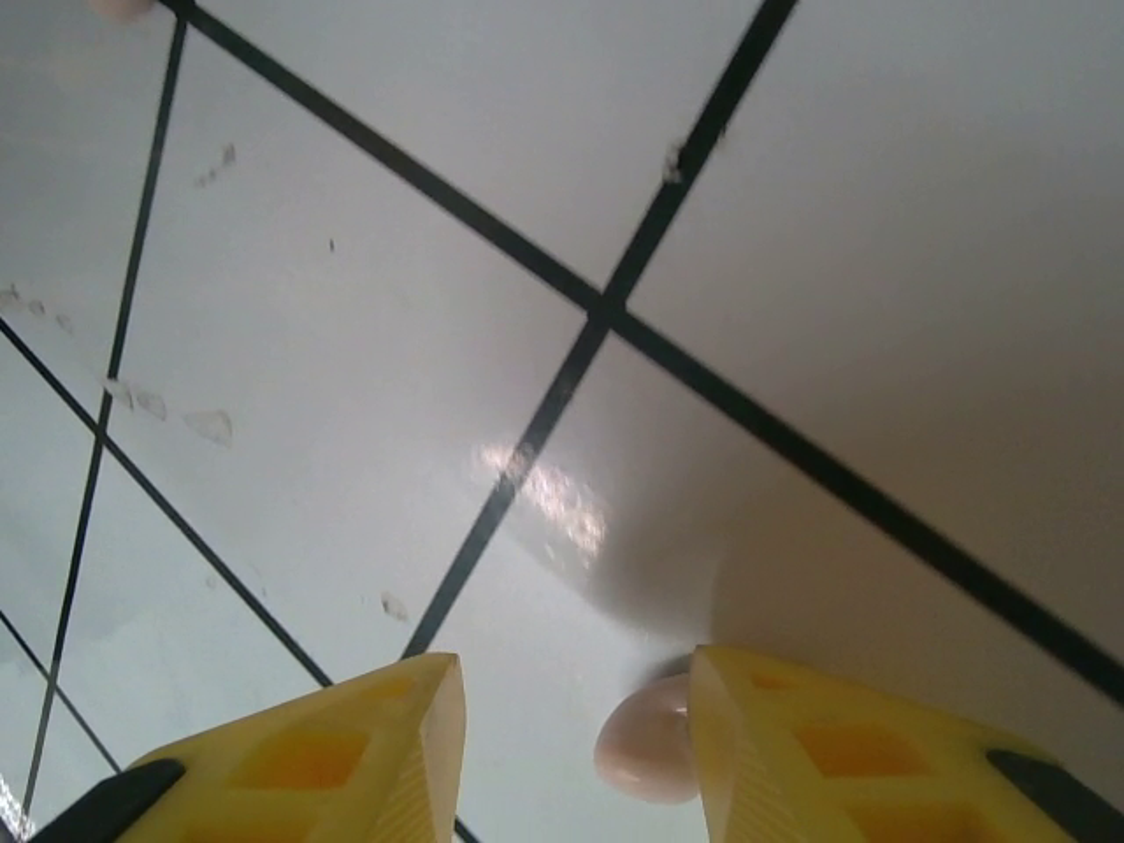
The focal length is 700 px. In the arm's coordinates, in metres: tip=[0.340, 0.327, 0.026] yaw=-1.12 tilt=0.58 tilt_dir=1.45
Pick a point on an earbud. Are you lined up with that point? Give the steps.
Earbud: at (643, 745)
Where the gripper would land: (620, 642)
Gap right in the image ≈ 0.006 m
Gap up in the image ≈ -0.012 m
Image right, in the arm's axes = (cos(yaw), sin(yaw)) = (cos(-1.12), sin(-1.12)) = (0.436, -0.900)
Image up, in the arm's axes = (-sin(yaw), cos(yaw)) = (0.900, 0.436)
Move = gap right * image right + gap up * image up = 0.006 * (0.436, -0.900) + (-0.012) * (0.900, 0.436) = (-0.008, -0.011) m
New position = tip + move = (0.340, 0.327) + (-0.008, -0.011) = (0.332, 0.316) m
Length of the move = sqrt((-0.008)^2 + (-0.011)^2) = 0.014 m
Lined up (within 0.02 m)? 0.014 < 0.02, so yes
